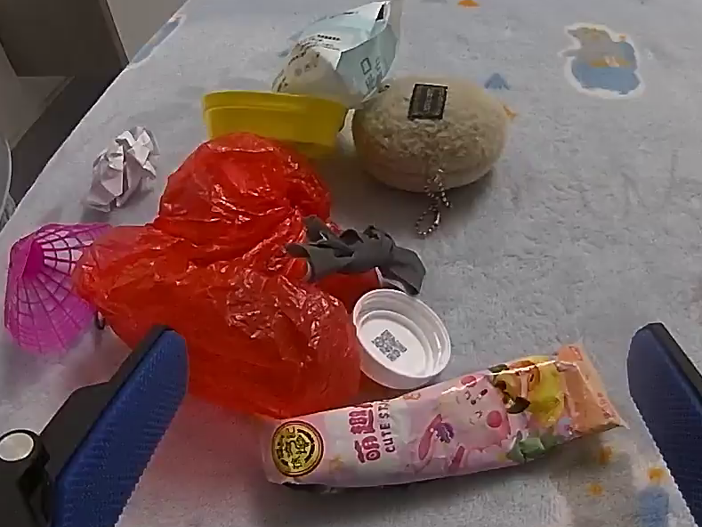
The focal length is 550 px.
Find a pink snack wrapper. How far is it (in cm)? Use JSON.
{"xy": [448, 425], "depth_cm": 17.1}
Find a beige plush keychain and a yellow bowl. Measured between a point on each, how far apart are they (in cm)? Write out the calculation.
Beige plush keychain: at (429, 132), depth ≈ 24.6 cm
Yellow bowl: at (272, 115), depth ≈ 23.3 cm
Difference in the image plane ≈ 6.9 cm
Depth difference = 24.6 − 23.3 = 1.3 cm
Straight-line distance = √(difference in the image plane² + depth difference²) = √(6.9² + 1.3²) = 7.0 cm
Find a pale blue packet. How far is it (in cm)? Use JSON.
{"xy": [349, 48], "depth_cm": 22.9}
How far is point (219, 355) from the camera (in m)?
0.164
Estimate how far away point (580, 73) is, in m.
0.338
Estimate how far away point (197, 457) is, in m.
0.182
